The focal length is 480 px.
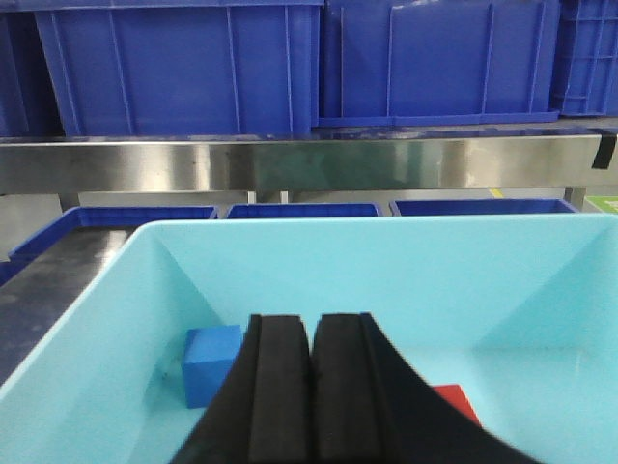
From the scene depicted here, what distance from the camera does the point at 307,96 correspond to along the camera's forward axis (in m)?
0.590

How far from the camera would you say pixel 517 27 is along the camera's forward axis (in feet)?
2.175

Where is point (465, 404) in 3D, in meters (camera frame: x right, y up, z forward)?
(0.084, -0.100, 0.255)

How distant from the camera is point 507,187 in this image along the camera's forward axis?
1.797 ft

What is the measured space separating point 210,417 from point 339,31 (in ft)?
2.142

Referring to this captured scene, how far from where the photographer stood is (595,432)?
0.278 metres

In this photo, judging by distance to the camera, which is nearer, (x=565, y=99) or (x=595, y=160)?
(x=595, y=160)

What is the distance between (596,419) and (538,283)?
8.9 cm

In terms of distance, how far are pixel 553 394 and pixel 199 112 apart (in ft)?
1.568

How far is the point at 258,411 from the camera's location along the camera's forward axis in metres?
0.079

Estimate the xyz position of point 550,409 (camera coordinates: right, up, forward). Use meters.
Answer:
(0.149, -0.119, 0.295)

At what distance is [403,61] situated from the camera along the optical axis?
0.671m

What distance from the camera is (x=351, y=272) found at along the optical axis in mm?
333

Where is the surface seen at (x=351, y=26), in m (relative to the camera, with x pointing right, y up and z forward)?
(0.059, 0.261, 0.659)

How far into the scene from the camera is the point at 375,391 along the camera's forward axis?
3.21 inches

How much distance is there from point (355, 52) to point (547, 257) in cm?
43.8

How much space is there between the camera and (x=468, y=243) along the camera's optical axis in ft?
1.064

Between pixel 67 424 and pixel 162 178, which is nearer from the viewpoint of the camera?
pixel 67 424

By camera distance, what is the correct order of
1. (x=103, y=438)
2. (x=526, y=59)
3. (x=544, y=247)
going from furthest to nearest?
(x=526, y=59) → (x=544, y=247) → (x=103, y=438)

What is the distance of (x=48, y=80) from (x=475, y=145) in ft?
1.833

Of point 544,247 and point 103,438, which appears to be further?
point 544,247

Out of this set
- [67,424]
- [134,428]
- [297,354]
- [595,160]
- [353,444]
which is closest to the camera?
[353,444]

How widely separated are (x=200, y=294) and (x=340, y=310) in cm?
10.0
